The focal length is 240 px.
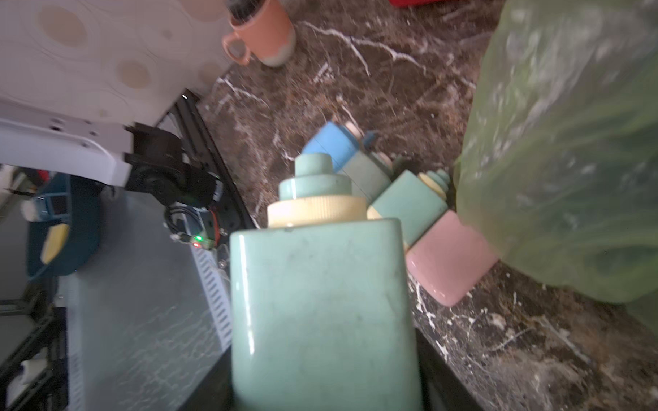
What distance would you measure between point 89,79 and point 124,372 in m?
0.534

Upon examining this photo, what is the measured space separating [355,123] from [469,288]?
26.1cm

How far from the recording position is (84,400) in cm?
45.8

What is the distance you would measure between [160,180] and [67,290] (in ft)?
1.665

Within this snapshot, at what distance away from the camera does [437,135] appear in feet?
1.033

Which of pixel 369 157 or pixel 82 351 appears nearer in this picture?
pixel 369 157

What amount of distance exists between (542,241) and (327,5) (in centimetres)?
52.8

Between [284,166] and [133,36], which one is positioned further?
[133,36]

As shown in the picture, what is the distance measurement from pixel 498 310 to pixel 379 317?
0.247 metres

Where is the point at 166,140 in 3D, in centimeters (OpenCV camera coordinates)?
(-23.4, -8.8, 35.1)

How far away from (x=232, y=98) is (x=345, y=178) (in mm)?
526

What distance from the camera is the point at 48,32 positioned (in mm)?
426

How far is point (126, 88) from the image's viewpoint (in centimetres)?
53.7

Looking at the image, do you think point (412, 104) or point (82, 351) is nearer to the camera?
point (412, 104)

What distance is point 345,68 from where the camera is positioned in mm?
407

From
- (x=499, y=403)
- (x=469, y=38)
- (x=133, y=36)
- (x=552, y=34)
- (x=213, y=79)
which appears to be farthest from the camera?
(x=213, y=79)

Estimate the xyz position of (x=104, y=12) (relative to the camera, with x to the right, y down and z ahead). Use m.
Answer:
(-0.412, -0.330, 0.445)

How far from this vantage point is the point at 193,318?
1.311ft

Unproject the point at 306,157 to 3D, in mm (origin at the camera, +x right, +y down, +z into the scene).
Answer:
(-8, -16, 85)

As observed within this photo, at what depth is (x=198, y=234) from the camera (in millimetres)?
419

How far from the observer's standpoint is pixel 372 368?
65mm

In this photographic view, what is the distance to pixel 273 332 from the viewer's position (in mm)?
66

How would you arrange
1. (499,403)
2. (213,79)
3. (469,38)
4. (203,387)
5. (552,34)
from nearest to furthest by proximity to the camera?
(203,387) → (552,34) → (499,403) → (469,38) → (213,79)
